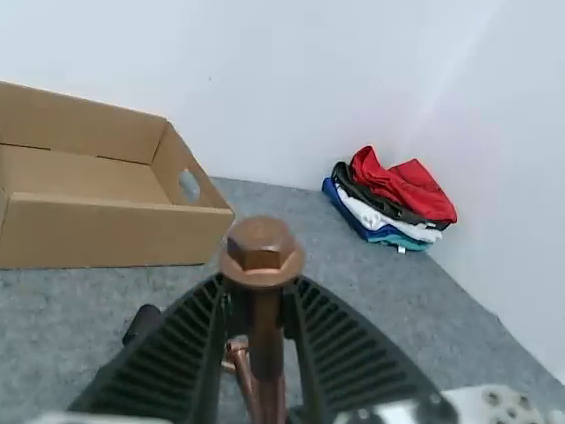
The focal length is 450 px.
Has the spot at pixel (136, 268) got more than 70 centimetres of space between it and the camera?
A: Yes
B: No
B
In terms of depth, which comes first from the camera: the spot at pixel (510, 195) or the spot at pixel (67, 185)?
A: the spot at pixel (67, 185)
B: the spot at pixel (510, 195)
A
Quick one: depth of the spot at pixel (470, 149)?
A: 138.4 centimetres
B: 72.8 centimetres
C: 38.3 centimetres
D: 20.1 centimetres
B
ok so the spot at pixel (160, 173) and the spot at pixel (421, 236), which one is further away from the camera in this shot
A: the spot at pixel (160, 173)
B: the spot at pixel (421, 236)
B
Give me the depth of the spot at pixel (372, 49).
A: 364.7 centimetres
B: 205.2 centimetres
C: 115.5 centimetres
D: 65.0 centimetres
D
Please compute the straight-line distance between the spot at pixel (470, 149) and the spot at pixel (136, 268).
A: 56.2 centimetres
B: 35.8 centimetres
A
